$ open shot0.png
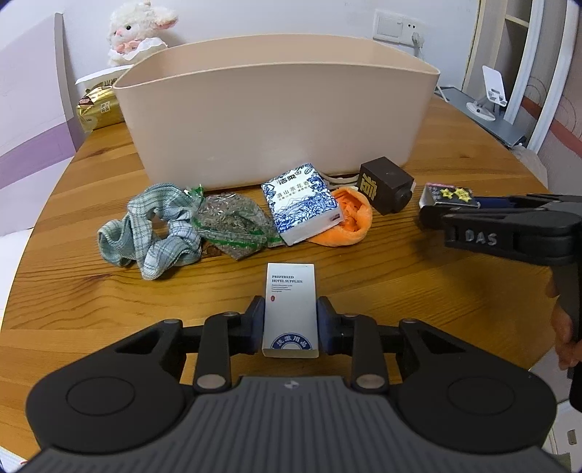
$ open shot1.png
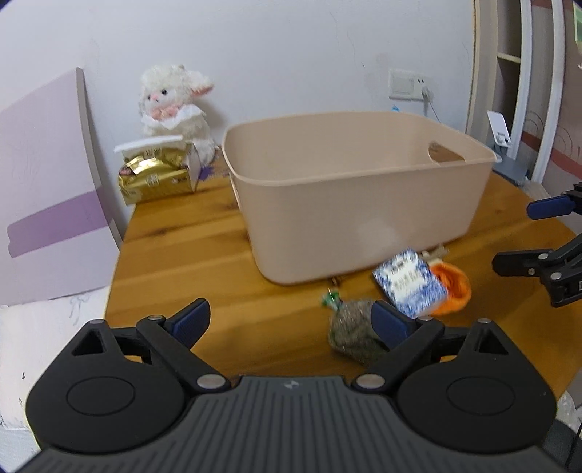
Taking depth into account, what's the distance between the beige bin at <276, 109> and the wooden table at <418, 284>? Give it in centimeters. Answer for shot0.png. 17.0 cm
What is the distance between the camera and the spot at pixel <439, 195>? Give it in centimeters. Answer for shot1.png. 22.9 cm
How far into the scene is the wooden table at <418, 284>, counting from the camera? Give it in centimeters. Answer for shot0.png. 18.8 cm
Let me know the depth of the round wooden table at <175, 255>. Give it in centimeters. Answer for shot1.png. 31.3 cm
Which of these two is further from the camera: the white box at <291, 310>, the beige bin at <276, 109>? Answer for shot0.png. the beige bin
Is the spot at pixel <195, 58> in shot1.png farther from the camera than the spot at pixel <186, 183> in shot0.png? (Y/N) Y
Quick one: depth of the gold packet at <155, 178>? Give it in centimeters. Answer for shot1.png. 40.5 cm
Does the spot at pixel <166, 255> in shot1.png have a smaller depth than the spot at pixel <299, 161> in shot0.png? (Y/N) N
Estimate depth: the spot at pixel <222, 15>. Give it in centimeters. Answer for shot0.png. 45.8 cm
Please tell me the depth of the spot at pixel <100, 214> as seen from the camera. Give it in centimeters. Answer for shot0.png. 23.2 cm
